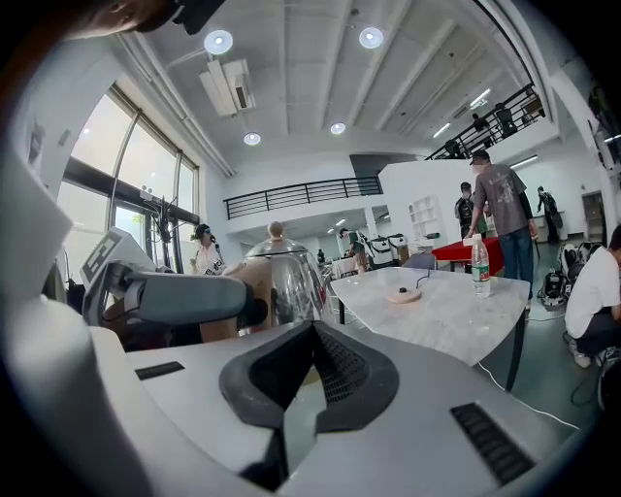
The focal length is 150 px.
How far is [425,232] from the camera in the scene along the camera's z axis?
343.7 cm

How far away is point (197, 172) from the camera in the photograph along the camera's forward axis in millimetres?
3526

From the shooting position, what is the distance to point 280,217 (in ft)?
15.72

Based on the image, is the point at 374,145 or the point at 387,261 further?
the point at 374,145

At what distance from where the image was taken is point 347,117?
14.455 feet

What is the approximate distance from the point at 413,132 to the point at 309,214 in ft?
20.85

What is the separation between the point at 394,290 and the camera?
2.295 feet

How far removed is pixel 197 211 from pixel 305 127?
480.6 centimetres

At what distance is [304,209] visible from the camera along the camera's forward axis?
15.896 ft

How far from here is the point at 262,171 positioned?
191.09 inches

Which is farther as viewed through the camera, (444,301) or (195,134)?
(195,134)

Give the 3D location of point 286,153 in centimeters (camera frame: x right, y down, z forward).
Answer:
(-97.4, -355.9, 490.9)

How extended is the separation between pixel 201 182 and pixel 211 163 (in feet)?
2.77

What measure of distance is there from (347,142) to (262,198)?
4.04m

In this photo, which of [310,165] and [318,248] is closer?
[310,165]

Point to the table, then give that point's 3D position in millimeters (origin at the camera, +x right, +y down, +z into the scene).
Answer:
(437, 312), at (420, 215, 384)

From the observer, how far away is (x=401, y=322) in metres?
0.41

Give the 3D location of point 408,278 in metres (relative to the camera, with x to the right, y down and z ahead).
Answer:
(0.626, 0.192, 0.845)

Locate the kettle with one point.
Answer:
(282, 277)
